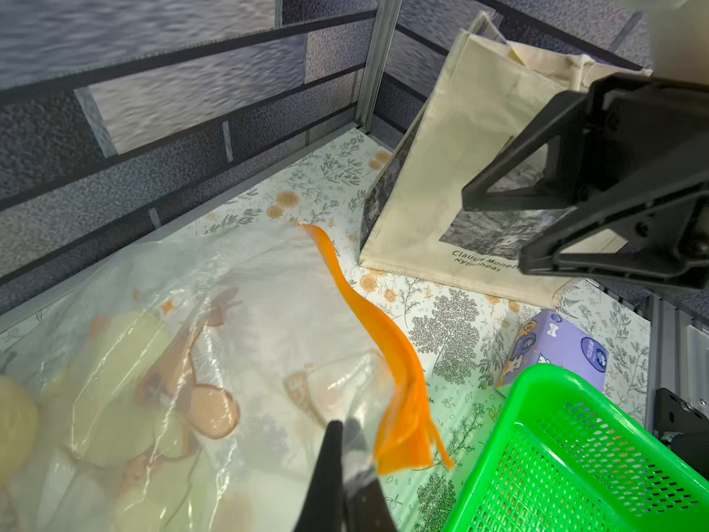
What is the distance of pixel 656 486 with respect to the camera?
0.346 meters

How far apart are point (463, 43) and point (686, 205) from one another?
255 mm

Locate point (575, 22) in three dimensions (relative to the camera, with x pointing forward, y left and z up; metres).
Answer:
(0.487, -0.344, 0.357)

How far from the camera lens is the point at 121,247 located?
442 mm

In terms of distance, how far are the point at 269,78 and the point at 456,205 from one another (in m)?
0.366

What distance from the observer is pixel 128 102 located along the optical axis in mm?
345

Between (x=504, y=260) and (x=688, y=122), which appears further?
(x=504, y=260)

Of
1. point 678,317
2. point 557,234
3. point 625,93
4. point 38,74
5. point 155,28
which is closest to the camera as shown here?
point 557,234

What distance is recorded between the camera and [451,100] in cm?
33.2

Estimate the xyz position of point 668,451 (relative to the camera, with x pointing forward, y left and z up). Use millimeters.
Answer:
(334, -325, -181)

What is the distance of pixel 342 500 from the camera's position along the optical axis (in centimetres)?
6.7

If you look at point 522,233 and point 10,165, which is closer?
point 10,165

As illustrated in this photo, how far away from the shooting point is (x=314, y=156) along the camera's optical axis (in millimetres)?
636

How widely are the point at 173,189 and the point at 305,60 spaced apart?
1.044ft

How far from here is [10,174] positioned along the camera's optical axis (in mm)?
291

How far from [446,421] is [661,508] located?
0.232 metres

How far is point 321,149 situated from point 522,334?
1.646 ft

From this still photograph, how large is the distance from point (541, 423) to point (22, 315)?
25.82 inches

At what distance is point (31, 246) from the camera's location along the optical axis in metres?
0.342

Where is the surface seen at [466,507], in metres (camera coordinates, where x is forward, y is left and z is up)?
(0.265, -0.094, -0.193)

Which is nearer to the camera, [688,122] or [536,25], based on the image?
[688,122]

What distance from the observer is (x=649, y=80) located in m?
0.159

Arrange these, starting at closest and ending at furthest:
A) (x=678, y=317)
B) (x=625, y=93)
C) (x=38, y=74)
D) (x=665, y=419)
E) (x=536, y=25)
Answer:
(x=625, y=93)
(x=38, y=74)
(x=665, y=419)
(x=536, y=25)
(x=678, y=317)
